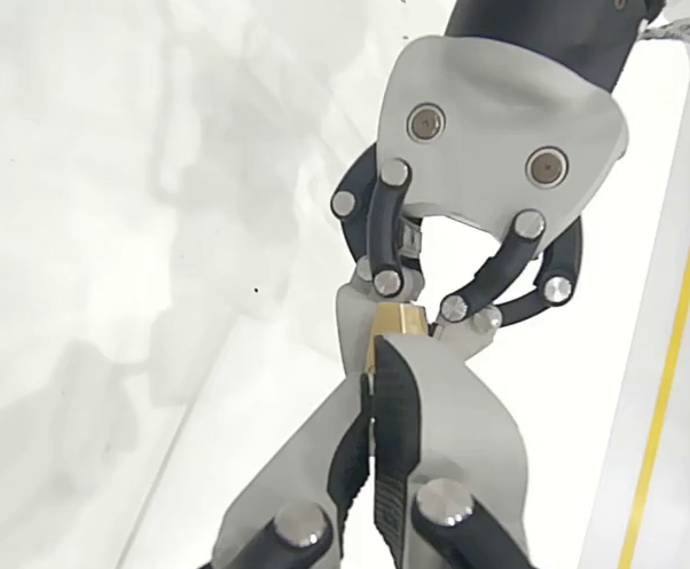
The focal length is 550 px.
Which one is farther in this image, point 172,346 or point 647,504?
point 647,504

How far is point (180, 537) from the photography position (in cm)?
27.8

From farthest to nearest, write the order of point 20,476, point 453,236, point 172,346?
point 453,236
point 172,346
point 20,476

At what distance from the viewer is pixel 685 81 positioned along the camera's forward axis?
57.8 centimetres

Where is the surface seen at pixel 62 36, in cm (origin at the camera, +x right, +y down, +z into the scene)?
(-13.3, -11.9, 27.3)

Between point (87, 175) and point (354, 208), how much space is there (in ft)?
0.507

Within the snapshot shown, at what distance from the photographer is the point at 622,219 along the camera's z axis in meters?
0.512

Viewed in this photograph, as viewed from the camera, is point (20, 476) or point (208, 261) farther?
point (208, 261)

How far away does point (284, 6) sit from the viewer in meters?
0.338

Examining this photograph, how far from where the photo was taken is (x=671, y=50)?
1.854ft

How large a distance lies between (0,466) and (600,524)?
198.8 cm

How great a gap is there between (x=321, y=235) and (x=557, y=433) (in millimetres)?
276

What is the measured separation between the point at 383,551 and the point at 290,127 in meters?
0.277

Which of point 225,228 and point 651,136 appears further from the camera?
point 651,136

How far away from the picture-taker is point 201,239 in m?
0.301

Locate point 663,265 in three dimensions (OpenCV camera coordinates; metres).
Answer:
(1.189, -0.079, 2.009)

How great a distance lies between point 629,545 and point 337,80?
2.136 meters

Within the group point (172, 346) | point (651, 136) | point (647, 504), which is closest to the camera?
point (172, 346)

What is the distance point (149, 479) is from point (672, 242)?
2.241 m

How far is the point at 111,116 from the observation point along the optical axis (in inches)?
11.11

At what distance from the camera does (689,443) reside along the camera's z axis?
2.121m

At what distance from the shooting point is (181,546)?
10.96 inches

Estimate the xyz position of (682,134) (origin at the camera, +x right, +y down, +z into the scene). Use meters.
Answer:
(1.293, -0.574, 2.118)
